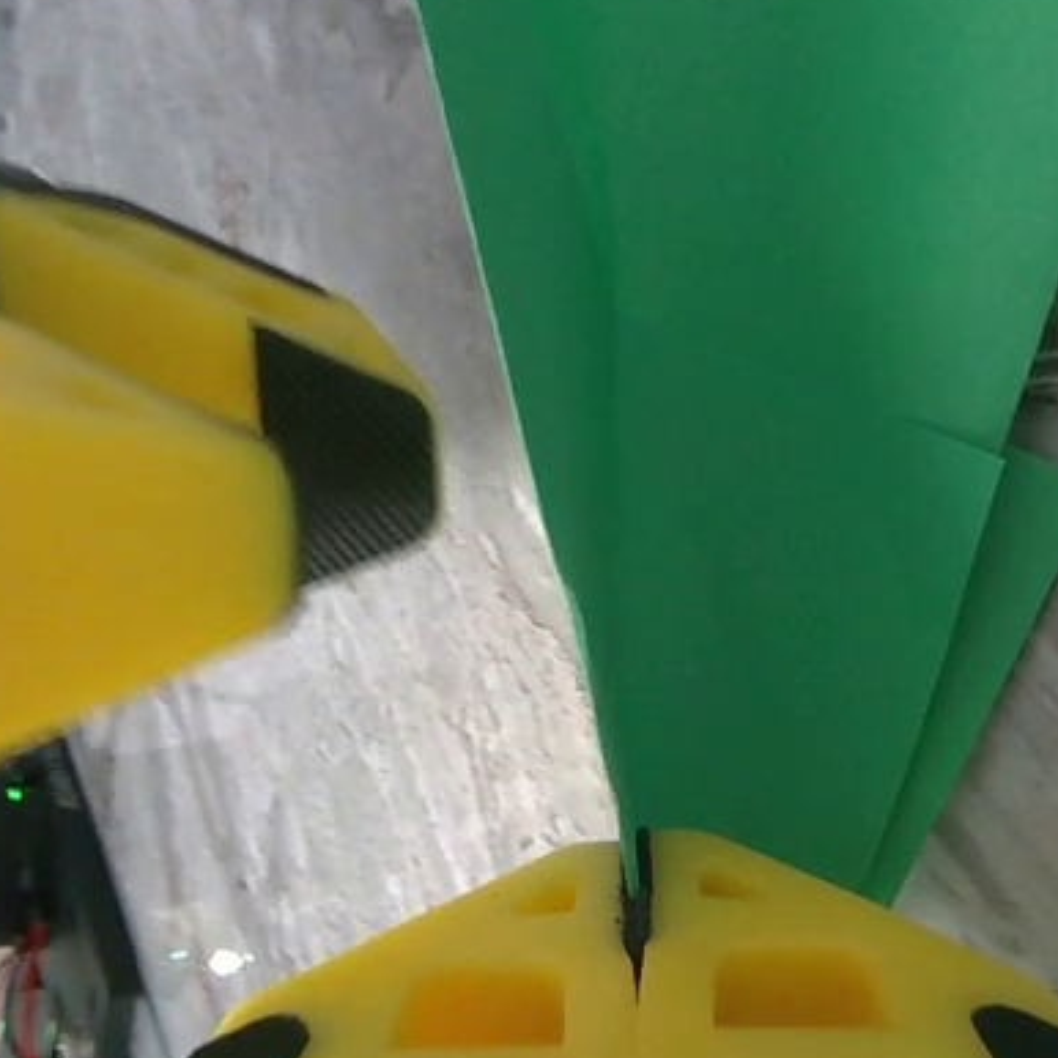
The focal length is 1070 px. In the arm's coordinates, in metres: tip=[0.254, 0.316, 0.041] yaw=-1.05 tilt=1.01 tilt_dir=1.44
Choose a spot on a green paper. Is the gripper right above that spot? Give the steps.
Green paper: at (1042, 505)
Where the gripper would land: (793, 853)
Offset right in the image: about 0.026 m
Offset up in the image: about 0.033 m
Image right, in the arm's axes = (cos(yaw), sin(yaw)) = (cos(-1.05), sin(-1.05)) = (0.498, -0.867)
Image up, in the arm's axes = (-sin(yaw), cos(yaw)) = (0.867, 0.498)
Move = offset right * image right + offset up * image up = 0.026 * (0.498, -0.867) + 0.033 * (0.867, 0.498) = (0.042, -0.006) m
Target = tip + move = (0.254, 0.316) + (0.042, -0.006) = (0.296, 0.310) m
Length of the move = sqrt(0.042^2 + (-0.006)^2) = 0.042 m
Lined up (within 0.02 m)? 0.042 >= 0.02, so no
